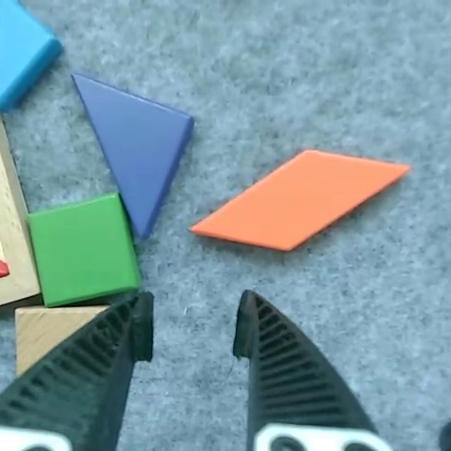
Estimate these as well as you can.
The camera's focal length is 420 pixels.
The green square is approximately four centimetres in width.
Measured from the camera, the green square is sixteen centimetres away.
The bare wooden triangle located at x=51, y=334 and the green square located at x=82, y=249 sit about three centimetres from each other.
